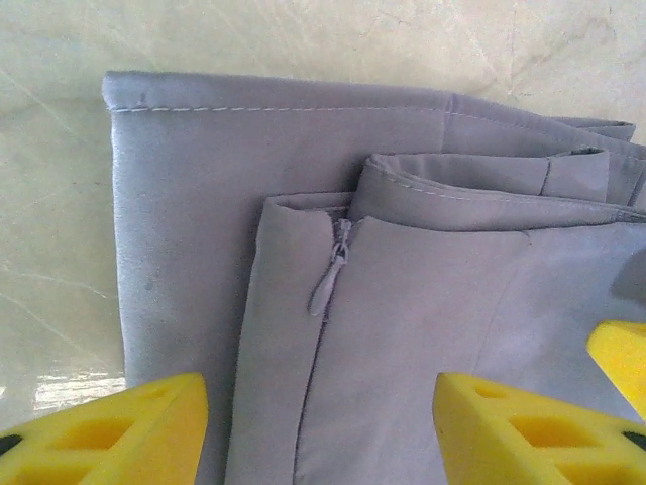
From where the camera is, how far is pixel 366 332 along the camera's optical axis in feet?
0.407

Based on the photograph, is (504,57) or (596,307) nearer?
(504,57)

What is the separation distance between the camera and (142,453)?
0.202ft

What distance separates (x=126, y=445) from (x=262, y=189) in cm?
6.7

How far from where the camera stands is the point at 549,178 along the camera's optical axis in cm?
15.1

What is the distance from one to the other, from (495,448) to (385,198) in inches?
2.71

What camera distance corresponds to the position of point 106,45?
8.9 centimetres

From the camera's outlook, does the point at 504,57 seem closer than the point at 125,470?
No

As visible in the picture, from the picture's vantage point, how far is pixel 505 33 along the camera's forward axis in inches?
5.80

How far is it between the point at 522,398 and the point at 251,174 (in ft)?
0.261

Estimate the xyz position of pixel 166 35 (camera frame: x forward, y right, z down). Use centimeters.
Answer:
(9.4, -3.6, -5.0)

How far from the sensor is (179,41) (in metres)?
0.096

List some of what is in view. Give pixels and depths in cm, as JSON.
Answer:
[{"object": "zip", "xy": [328, 278], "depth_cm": 11.2}]

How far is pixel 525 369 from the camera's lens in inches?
7.42

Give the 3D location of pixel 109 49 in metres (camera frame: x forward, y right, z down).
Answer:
(0.089, -0.047, -0.044)

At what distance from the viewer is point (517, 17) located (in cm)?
14.8

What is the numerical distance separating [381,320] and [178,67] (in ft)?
0.300

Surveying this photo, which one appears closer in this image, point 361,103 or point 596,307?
point 361,103
